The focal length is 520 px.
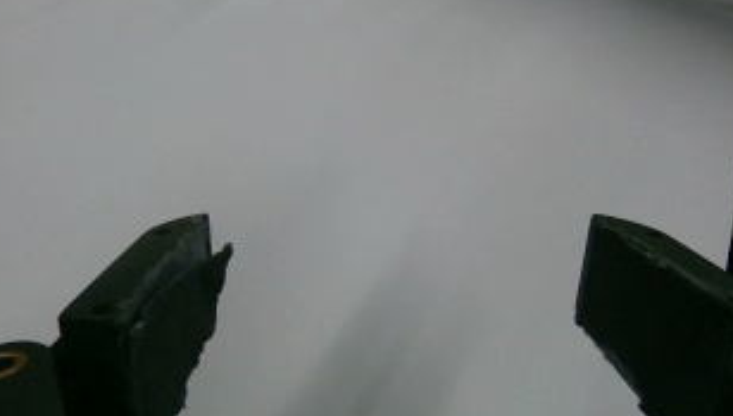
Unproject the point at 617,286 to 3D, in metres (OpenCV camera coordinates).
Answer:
(0.043, 0.014, 0.090)

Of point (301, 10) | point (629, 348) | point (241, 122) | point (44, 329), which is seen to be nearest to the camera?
point (629, 348)

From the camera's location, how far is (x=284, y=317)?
0.615 ft

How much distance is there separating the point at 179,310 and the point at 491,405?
13.6 cm

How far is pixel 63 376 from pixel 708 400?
86 millimetres

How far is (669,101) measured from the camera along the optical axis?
0.304m

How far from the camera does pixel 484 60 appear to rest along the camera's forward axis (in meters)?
0.298

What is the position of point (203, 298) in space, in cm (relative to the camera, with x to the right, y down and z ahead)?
(-2.9, 1.6, 9.0)

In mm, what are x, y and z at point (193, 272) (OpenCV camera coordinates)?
(-29, 11, 86)

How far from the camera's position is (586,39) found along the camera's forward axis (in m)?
0.328

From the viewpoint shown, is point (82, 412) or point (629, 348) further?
point (629, 348)

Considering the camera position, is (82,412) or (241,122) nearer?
(82,412)

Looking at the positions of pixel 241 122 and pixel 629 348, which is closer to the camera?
pixel 629 348

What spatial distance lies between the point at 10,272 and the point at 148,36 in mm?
140

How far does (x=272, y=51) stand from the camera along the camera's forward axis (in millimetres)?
273

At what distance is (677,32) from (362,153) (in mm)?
254

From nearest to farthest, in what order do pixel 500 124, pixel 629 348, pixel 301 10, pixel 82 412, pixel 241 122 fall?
pixel 82 412, pixel 629 348, pixel 241 122, pixel 500 124, pixel 301 10

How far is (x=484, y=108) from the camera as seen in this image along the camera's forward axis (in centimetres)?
27.3

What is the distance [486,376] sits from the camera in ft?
0.614

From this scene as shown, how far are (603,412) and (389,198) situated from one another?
0.381 ft

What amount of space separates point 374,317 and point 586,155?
147mm

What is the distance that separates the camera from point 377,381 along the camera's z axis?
180mm

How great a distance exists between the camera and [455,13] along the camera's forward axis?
321 millimetres
